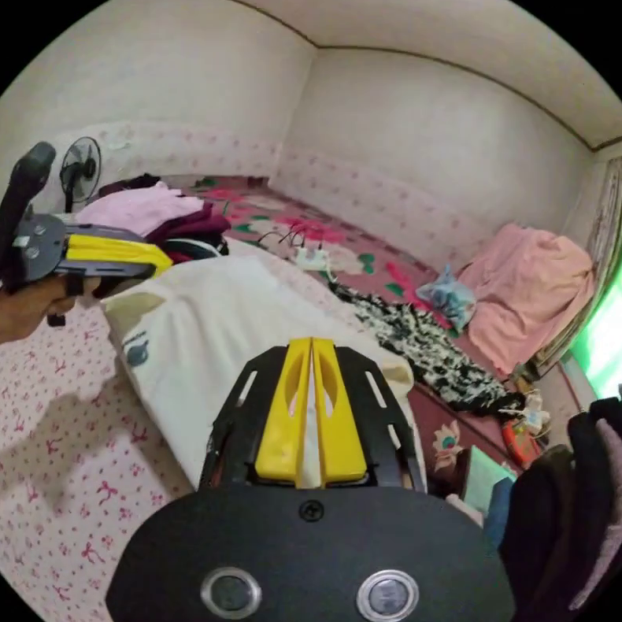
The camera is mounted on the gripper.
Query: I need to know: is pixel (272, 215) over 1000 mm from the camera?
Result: yep
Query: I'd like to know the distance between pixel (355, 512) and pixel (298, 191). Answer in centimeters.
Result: Around 326.1 cm.
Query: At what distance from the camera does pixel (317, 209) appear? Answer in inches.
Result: About 105.2 in from the camera.
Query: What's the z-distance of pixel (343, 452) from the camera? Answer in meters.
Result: About 0.059 m from the camera.
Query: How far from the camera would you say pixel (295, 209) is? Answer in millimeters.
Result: I'd estimate 2346 mm.
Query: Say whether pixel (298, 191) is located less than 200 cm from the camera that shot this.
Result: nope
